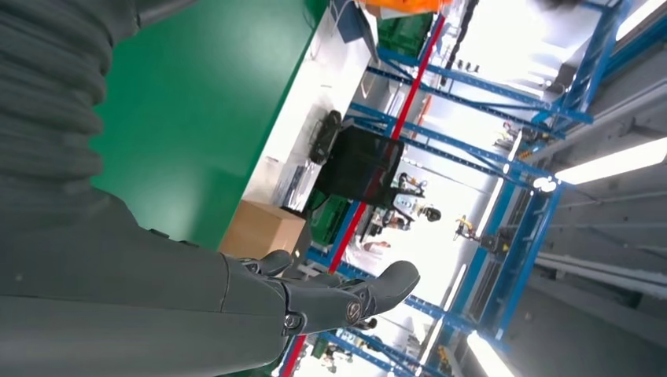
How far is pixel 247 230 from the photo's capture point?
0.782 meters

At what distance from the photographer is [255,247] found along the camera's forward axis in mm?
775
